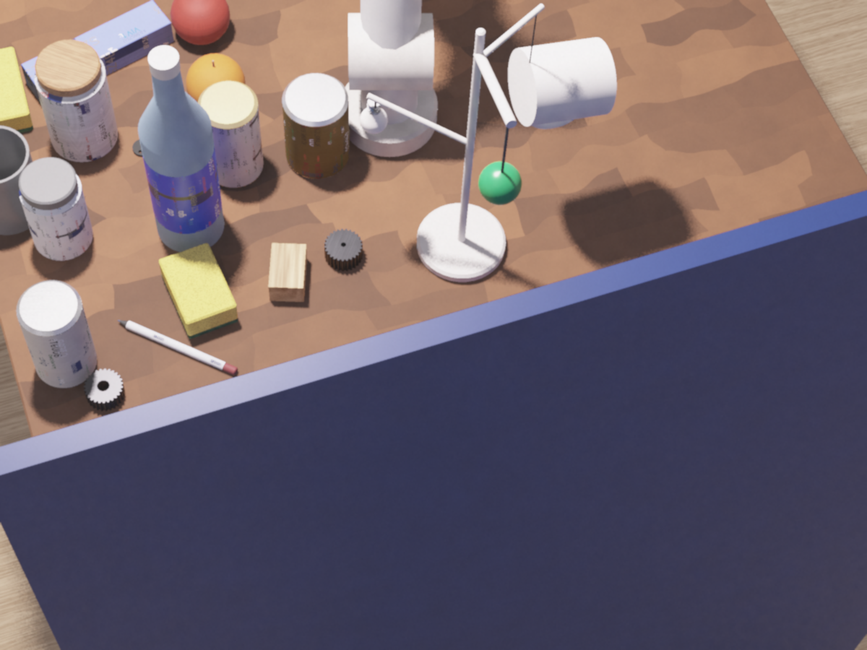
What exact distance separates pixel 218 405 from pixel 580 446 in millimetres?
394

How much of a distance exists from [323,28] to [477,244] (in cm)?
36.6

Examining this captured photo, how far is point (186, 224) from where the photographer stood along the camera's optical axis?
1.855m

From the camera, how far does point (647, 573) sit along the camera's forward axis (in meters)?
1.802

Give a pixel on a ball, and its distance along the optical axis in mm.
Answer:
(500, 183), 1643 mm

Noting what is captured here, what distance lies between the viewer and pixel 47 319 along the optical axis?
1718 millimetres

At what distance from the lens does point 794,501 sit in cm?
176.8

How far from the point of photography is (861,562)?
207.1cm

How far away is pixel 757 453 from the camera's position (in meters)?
1.600

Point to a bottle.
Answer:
(179, 159)

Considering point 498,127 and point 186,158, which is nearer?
point 186,158

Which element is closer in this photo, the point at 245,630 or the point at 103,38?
the point at 245,630

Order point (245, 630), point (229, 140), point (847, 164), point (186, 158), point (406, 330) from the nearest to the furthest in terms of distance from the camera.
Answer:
point (406, 330) < point (245, 630) < point (186, 158) < point (229, 140) < point (847, 164)

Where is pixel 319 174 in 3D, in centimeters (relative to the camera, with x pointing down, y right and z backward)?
(-17.3, -13.1, -194.9)

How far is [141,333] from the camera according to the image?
1845mm

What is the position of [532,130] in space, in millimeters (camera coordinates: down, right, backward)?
(-230, 117, -2007)

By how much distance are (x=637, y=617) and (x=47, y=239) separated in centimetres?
78.4

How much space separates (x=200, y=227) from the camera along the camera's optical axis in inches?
73.54

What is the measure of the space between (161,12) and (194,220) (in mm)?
321
